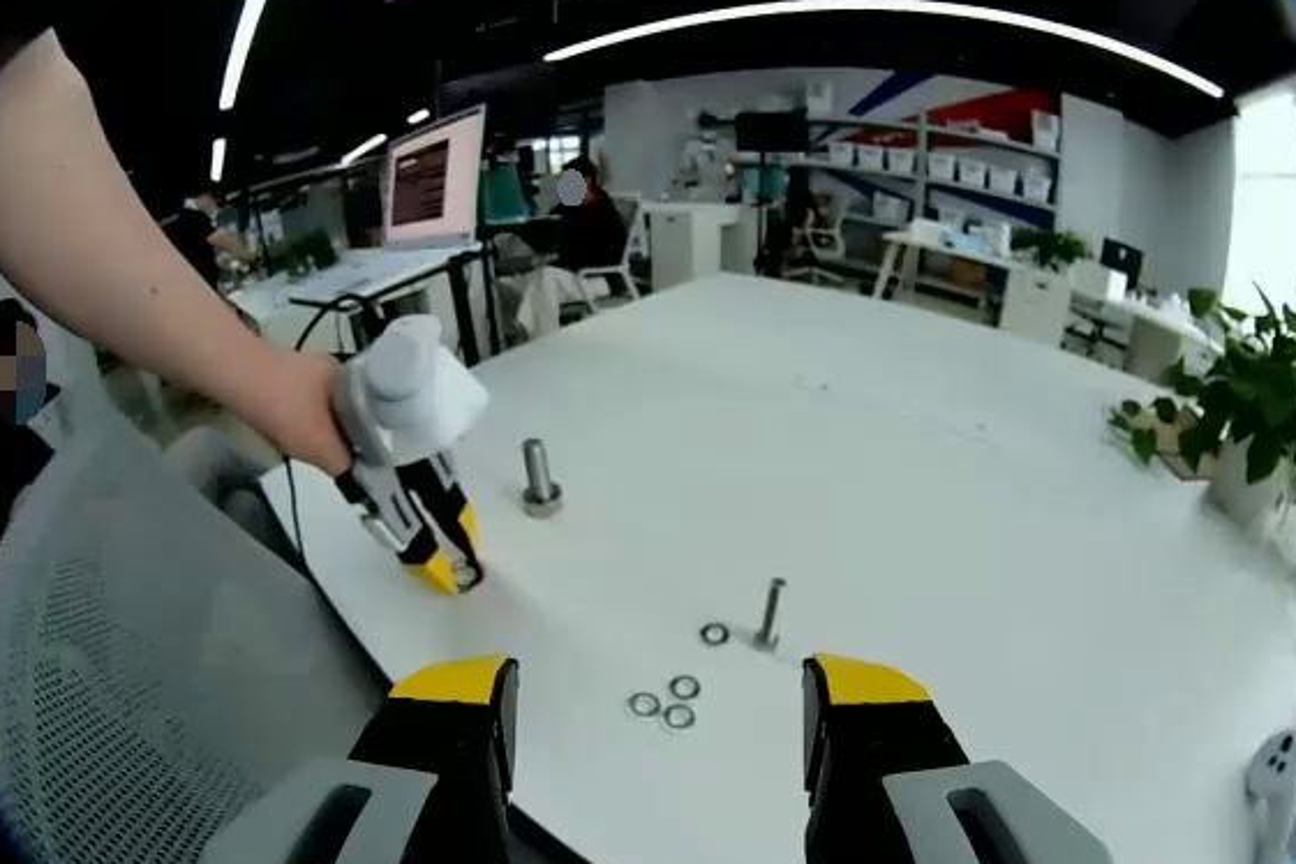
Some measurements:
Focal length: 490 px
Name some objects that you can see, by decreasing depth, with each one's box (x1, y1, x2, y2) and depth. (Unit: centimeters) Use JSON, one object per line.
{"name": "white storage bin", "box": [873, 192, 910, 224], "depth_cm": 436.3}
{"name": "white storage bin", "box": [887, 148, 915, 176], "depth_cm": 402.5}
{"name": "white storage bin", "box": [956, 157, 989, 187], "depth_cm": 354.1}
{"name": "metal bolt", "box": [522, 439, 561, 517], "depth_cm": 41.4}

